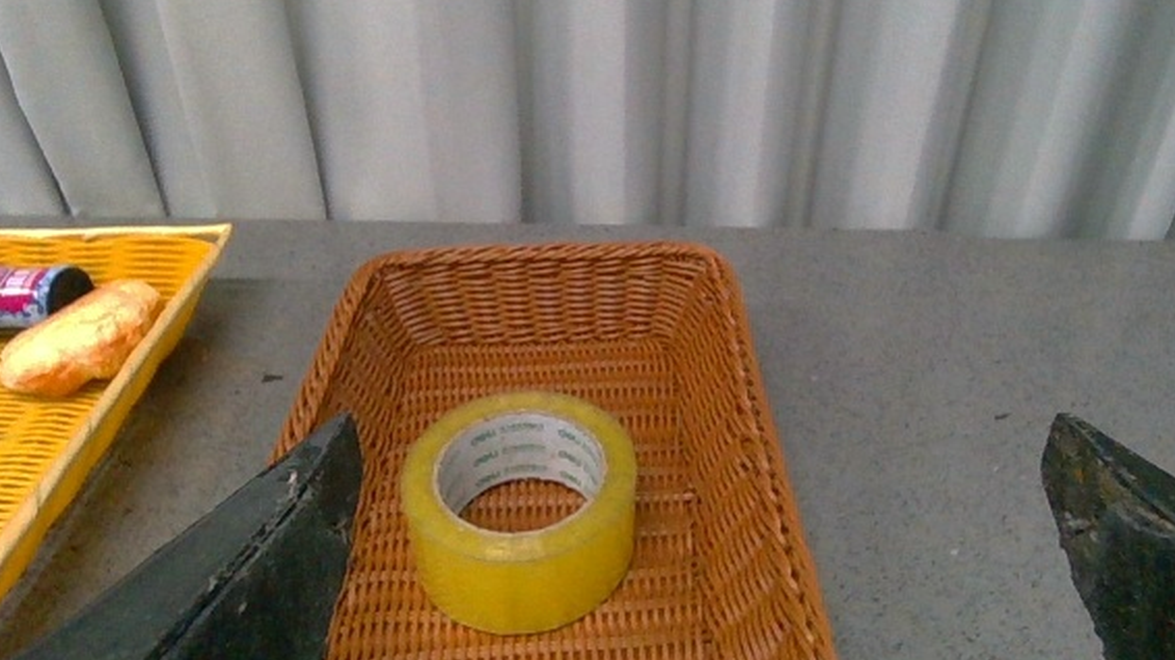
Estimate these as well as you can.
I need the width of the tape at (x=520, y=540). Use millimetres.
~100 millimetres

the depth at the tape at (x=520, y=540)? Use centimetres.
~34.5 centimetres

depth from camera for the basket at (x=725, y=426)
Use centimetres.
~43.0 centimetres

